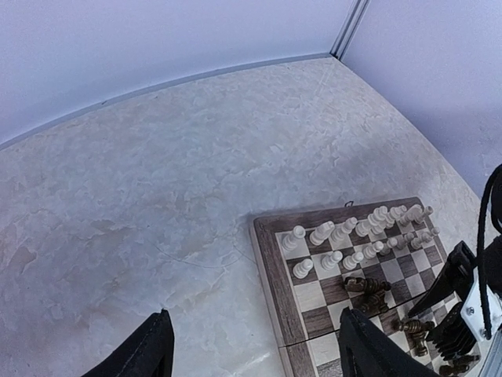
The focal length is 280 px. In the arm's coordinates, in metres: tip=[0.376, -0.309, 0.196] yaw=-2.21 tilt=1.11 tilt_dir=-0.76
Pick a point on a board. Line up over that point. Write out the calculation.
Board: at (306, 306)
Going straight down, the gripper lands at: (211, 351)
Error right in the picture: about 0.092 m
Error up in the picture: about 0.044 m
Picture right, in the arm's axes = (cos(yaw), sin(yaw)) = (cos(-2.21), sin(-2.21)) = (-0.597, -0.803)
Picture up, in the arm's axes = (-sin(yaw), cos(yaw)) = (0.803, -0.597)
Move = error right * picture right + error up * picture up = 0.092 * (-0.597, -0.803) + 0.044 * (0.803, -0.597) = (-0.020, -0.100) m
Target = tip + move = (0.376, -0.309) + (-0.020, -0.100) = (0.356, -0.409) m
Distance to move = sqrt((-0.020)^2 + (-0.100)^2) = 0.102 m
Lined up before the move (within 0.02 m)? 0.102 >= 0.02, so no
